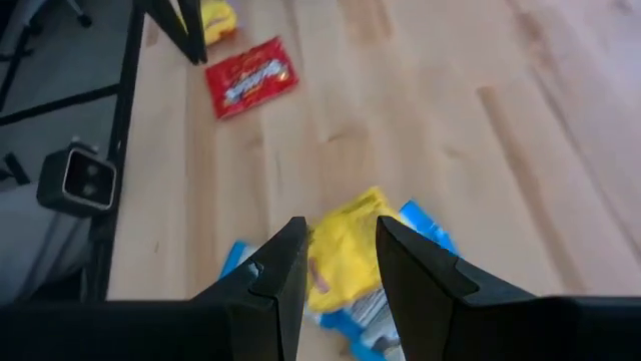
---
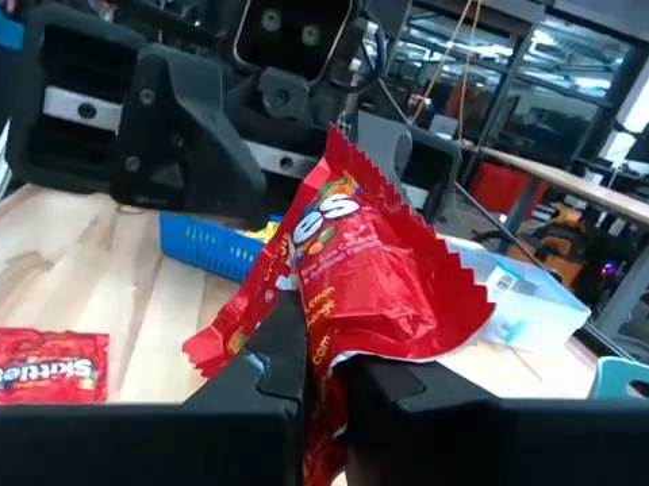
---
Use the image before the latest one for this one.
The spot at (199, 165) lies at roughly 28.6 cm from the camera.
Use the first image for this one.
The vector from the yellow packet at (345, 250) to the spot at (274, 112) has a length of 14.9 cm.
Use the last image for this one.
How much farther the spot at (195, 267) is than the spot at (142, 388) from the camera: 17.1 cm.
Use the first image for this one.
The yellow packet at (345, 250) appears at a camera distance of 19.7 cm.
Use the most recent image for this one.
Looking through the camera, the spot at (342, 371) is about 8.3 cm away.
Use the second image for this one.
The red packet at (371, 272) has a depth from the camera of 8.9 cm.
